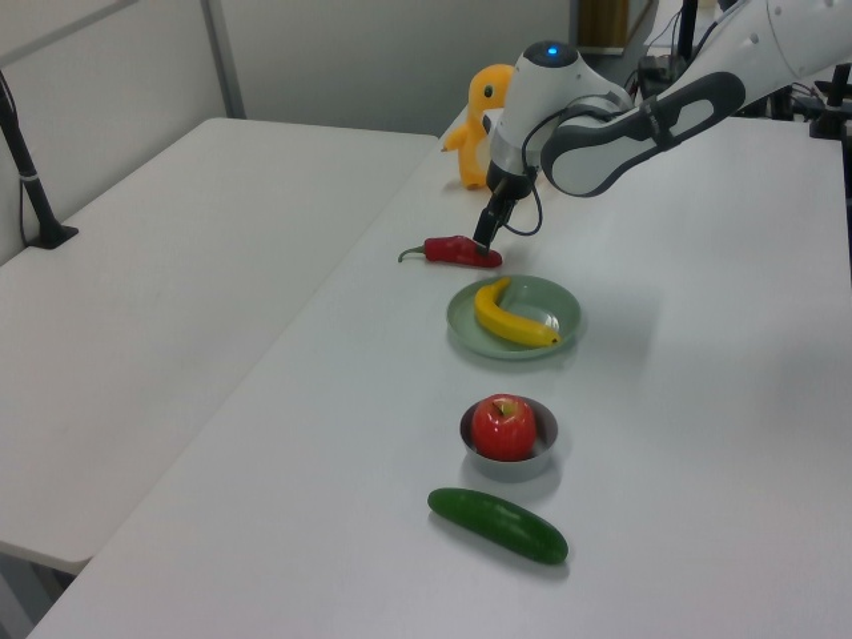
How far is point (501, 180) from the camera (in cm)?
120.6
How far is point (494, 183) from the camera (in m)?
1.22
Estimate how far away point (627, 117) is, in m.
0.99
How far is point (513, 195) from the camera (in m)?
1.22
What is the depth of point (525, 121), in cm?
110.8
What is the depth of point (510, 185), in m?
1.21
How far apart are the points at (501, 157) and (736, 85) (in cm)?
34.6
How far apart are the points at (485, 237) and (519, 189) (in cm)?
9.2
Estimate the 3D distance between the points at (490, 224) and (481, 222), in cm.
1.5
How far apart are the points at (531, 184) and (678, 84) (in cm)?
30.1
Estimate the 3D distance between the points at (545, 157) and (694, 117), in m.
0.19
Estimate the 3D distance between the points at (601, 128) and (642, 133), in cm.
5.4
